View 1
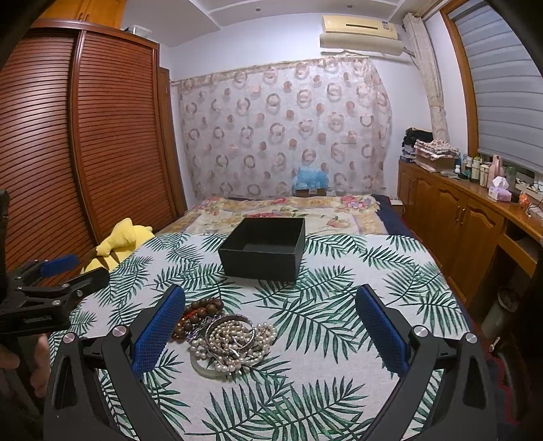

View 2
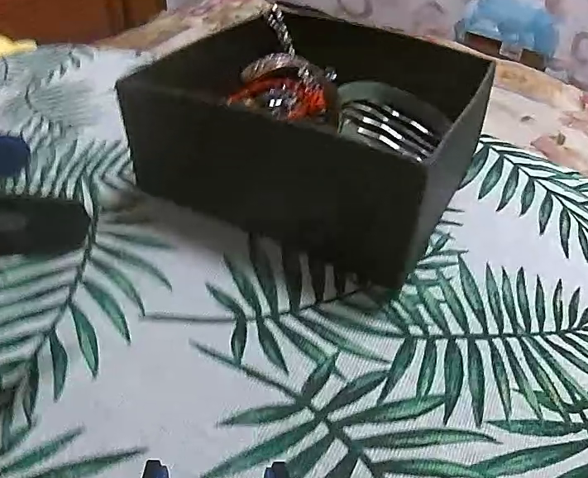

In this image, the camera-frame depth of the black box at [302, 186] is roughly 179 mm.
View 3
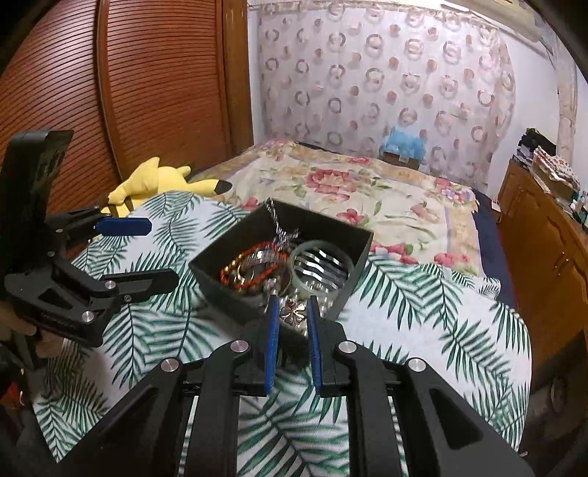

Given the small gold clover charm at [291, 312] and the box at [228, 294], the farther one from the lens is the small gold clover charm.
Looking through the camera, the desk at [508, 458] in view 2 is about 138 mm away.
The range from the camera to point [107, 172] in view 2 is 243 mm.
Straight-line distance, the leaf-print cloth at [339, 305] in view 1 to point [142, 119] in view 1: 1453 mm.
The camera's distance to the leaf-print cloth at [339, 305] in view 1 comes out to 269 mm.
